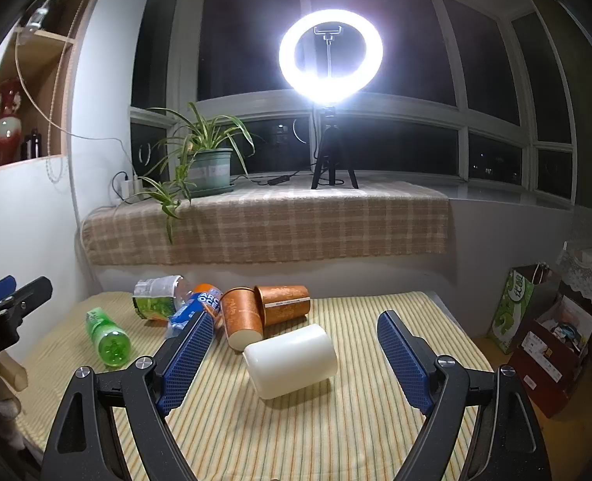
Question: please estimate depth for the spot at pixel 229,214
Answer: 17.7 inches

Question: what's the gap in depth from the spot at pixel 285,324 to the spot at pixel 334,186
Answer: 7.3 inches

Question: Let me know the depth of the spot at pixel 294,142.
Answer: 44.5 inches

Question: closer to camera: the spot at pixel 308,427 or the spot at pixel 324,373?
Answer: the spot at pixel 308,427

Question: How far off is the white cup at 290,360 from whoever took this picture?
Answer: 9.0 inches

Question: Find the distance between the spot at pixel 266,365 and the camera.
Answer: 8.7 inches

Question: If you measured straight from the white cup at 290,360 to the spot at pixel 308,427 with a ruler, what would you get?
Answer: 3.2 inches

